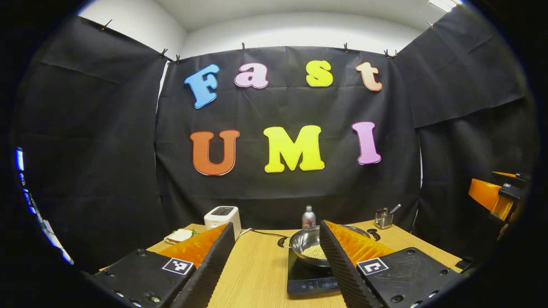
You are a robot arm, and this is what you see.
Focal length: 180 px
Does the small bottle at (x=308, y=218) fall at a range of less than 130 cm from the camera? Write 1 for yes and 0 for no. 1
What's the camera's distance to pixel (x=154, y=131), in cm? 91.1 cm.
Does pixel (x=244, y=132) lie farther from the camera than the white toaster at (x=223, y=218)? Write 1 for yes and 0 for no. 1
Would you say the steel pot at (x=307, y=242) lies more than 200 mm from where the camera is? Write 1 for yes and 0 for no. 1
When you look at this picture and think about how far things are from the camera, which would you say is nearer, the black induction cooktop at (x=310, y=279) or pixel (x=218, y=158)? The black induction cooktop at (x=310, y=279).
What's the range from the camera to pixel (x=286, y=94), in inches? 39.7 in.
